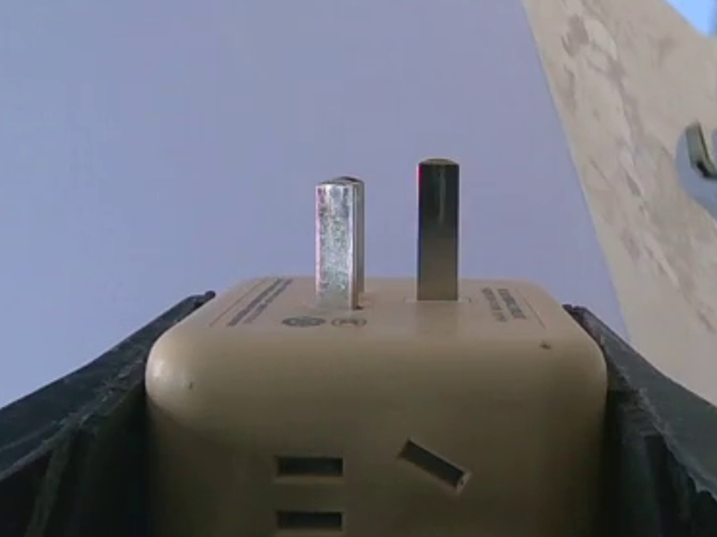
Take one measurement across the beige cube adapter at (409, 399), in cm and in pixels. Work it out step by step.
Actual size ≈ 5.3 cm
Endpoints: (150, 399), (603, 399)
Size in pixels = 603 - 150 = 453 px
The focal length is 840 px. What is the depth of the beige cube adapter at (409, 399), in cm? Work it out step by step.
Distance from the camera = focal length × actual size / size in pixels = 840 × 5.3 / 453 = 9.8 cm
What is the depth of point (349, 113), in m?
0.675
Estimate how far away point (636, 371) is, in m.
0.108
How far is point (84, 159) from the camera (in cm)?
61.9
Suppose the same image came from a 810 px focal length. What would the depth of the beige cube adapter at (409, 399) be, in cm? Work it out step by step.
Distance from the camera = focal length × actual size / size in pixels = 810 × 5.3 / 453 = 9.5 cm
